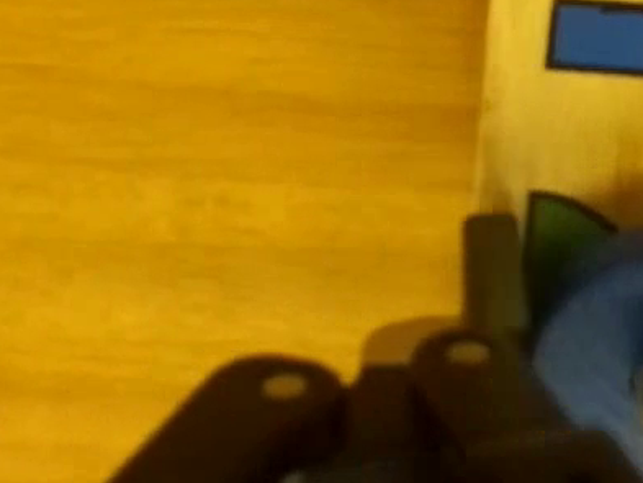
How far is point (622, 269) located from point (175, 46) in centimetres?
7.1

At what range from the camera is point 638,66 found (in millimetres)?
157

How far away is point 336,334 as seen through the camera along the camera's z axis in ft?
0.621

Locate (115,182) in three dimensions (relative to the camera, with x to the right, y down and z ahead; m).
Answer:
(-0.030, -0.009, 0.184)

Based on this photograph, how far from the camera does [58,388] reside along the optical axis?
7.86 inches

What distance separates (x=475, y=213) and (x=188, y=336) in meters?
0.055

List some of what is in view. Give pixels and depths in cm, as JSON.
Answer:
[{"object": "wooden stand", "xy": [604, 141], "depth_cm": 16.1}]

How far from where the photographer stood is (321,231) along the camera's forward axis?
183mm

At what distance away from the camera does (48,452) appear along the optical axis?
205 millimetres

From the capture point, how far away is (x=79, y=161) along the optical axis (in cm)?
18.4

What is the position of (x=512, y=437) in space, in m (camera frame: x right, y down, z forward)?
(0.017, 0.017, 0.106)

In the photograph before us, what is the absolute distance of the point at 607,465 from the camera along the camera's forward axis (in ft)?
0.320

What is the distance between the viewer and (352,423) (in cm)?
12.2
